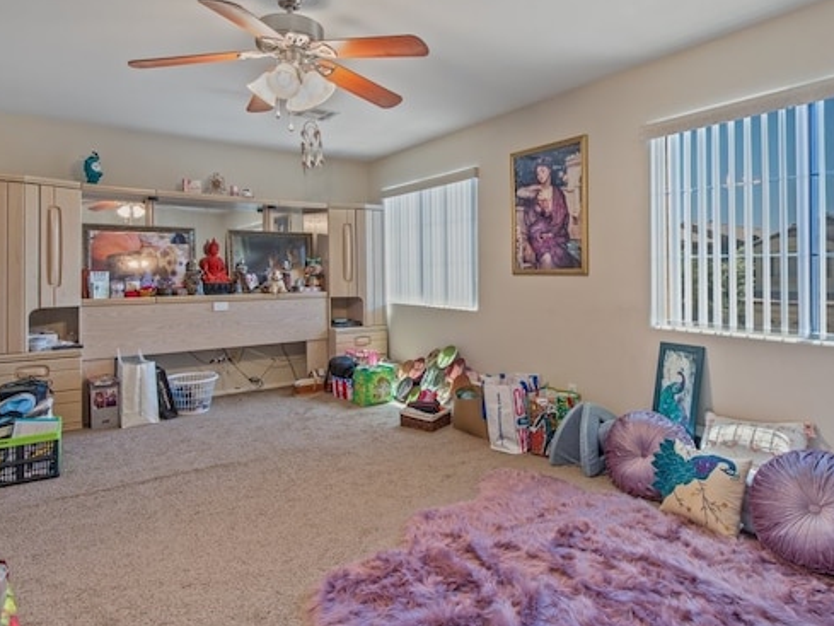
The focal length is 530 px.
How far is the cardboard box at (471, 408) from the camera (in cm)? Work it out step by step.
Edge pixels: (467, 384), (473, 436)
Real span ≈ 37.3 cm
Apparent span = sqrt((473 - 467)^2 + (436 - 384)^2) = 52 px
Depth = focal length * real span / apparent span = 530 * 37.3 / 52 = 380.2 cm
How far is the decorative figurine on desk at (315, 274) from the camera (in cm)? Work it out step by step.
Edge pixels: (314, 258), (314, 290)
Real span ≈ 33.2 cm
Apparent span = 290 - 258 = 32 px
Depth = focal length * real span / apparent span = 530 * 33.2 / 32 = 549.9 cm
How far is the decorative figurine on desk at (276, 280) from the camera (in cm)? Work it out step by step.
Edge pixels: (273, 261), (277, 294)
Real span ≈ 32.6 cm
Apparent span = sqrt((277 - 273)^2 + (294 - 261)^2) = 33 px
Depth = focal length * real span / apparent span = 530 * 32.6 / 33 = 523.6 cm
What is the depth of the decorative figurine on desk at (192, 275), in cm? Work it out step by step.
Edge pixels: (191, 260), (192, 295)
Real span ≈ 31.6 cm
Apparent span = sqrt((192 - 191)^2 + (295 - 260)^2) = 35 px
Depth = focal length * real span / apparent span = 530 * 31.6 / 35 = 478.5 cm
